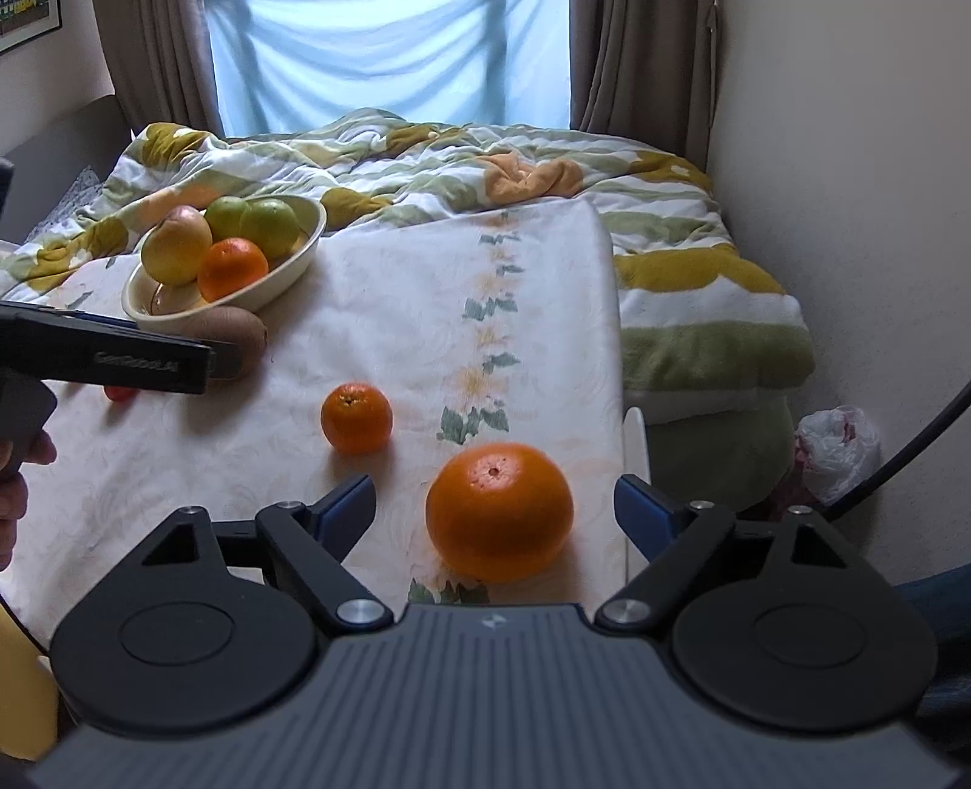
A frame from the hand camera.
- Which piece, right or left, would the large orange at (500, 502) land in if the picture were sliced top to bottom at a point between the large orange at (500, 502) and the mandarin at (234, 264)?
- right
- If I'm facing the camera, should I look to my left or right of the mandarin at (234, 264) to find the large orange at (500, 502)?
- left
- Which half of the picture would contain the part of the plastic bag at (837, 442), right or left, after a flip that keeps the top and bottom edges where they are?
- left
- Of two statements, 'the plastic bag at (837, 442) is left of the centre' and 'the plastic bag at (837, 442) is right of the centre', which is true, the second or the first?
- the second
